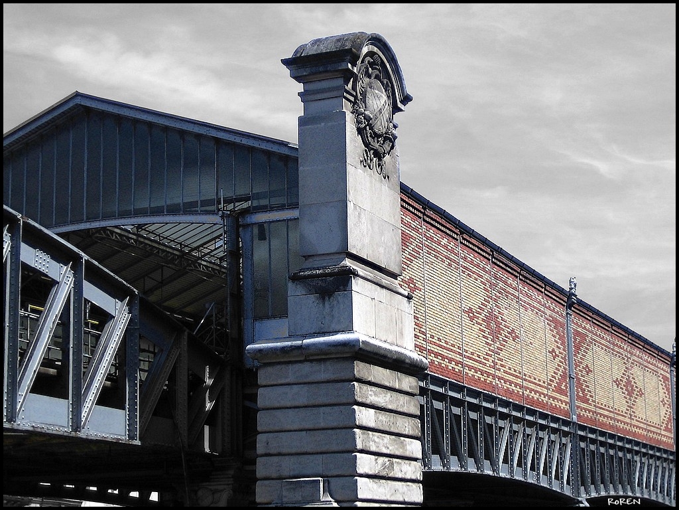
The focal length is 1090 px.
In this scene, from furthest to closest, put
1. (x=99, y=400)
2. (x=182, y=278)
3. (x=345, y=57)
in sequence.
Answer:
1. (x=182, y=278)
2. (x=99, y=400)
3. (x=345, y=57)

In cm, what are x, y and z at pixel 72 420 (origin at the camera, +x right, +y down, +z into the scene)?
(-489, 302, 1992)

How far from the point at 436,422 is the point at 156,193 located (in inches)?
414

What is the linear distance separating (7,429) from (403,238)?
1358cm

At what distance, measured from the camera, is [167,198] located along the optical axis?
31.7 meters

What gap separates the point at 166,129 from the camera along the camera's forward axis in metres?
32.3

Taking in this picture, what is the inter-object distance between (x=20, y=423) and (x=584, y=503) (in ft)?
96.7

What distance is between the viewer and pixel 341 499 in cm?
1823

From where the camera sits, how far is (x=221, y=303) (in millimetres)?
43375

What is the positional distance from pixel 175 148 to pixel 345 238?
1386cm

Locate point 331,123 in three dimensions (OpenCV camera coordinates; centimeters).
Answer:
(-15, -242, 2005)

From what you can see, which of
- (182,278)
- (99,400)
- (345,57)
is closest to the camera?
(345,57)

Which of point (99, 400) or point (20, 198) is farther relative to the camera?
point (20, 198)

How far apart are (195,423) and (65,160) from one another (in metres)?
13.0

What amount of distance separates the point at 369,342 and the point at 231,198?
1239 cm

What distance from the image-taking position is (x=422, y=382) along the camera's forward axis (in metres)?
28.9

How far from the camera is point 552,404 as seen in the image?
3981cm

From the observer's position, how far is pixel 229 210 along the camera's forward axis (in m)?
30.0

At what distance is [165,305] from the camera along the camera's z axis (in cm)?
4169

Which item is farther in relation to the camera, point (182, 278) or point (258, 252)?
point (182, 278)

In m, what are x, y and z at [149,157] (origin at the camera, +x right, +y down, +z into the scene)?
(-5.71, -2.92, 32.66)

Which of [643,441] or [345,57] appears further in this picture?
[643,441]

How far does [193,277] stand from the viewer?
40969mm
